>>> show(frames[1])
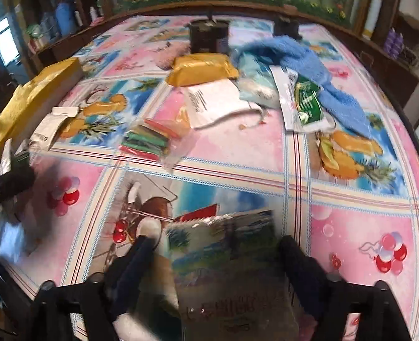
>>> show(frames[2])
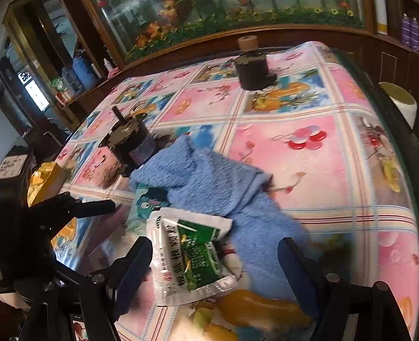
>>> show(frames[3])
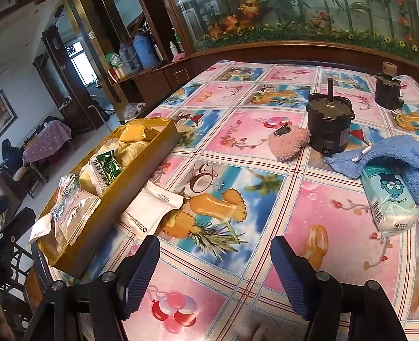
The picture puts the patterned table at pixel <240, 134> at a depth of 301 mm.
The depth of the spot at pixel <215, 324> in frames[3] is 122 mm.
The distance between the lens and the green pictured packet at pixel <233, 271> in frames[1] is 100 mm.
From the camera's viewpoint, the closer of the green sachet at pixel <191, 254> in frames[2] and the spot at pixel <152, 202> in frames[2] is the green sachet at pixel <191, 254> in frames[2].
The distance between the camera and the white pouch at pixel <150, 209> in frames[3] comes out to 226 mm.
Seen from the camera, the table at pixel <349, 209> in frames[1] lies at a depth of 125 mm.
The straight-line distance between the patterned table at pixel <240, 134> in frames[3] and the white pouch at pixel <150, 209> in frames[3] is 178 mm.
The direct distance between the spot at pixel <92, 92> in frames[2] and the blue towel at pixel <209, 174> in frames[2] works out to 1784 mm.
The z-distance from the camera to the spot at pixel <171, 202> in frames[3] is 231 mm.
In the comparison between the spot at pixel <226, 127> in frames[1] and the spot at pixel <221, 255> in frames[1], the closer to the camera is the spot at pixel <221, 255> in frames[1].
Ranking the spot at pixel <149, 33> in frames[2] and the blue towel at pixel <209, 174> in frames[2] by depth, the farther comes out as the spot at pixel <149, 33> in frames[2].
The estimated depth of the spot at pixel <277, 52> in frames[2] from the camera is 427 mm.
